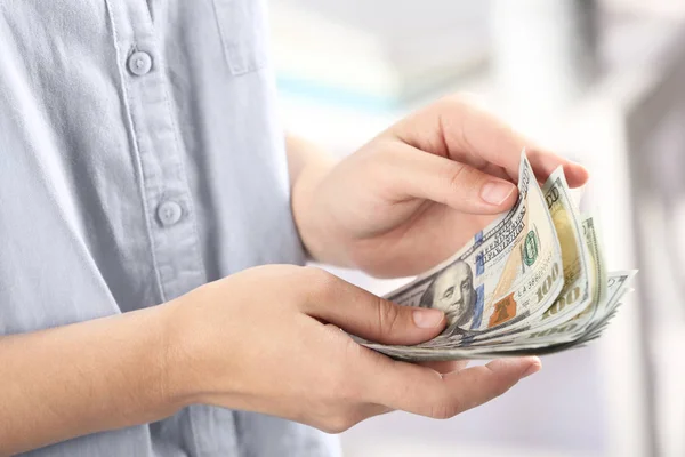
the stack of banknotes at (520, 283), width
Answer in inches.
2.7in
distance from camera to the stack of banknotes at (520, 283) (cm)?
55.3cm
